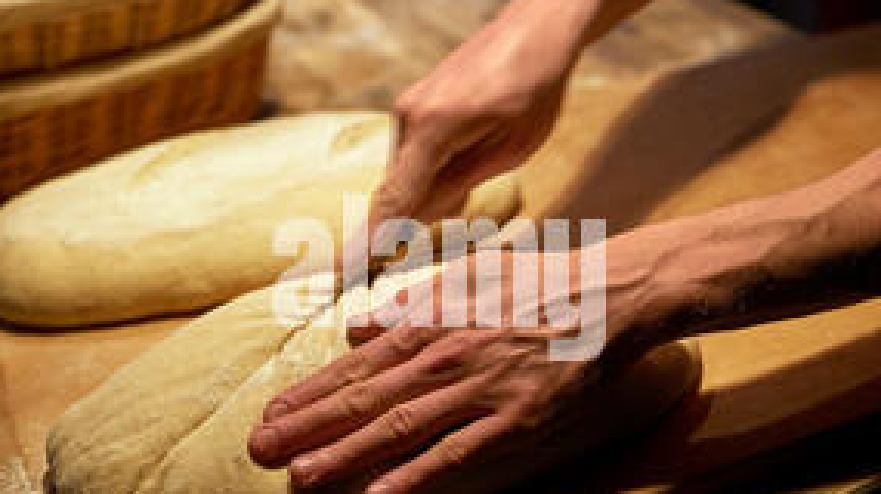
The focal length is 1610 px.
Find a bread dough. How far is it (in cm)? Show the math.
Position in the image: (221, 396)
Edges: (47, 452), (697, 378)
Apparent span = √((697 − 47)² + (452 − 378)²) = 654 px
True span ≈ 31.9 cm
Distance = focal length × true span ÷ apparent span = 1610 × 31.9 ÷ 654 = 78.5 cm
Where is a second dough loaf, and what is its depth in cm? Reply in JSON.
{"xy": [187, 217], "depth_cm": 91.0}
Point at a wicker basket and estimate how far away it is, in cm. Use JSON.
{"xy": [26, 128], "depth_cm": 97.6}
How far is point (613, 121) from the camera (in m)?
1.05
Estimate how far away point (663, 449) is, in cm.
81.1
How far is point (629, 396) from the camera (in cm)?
79.8
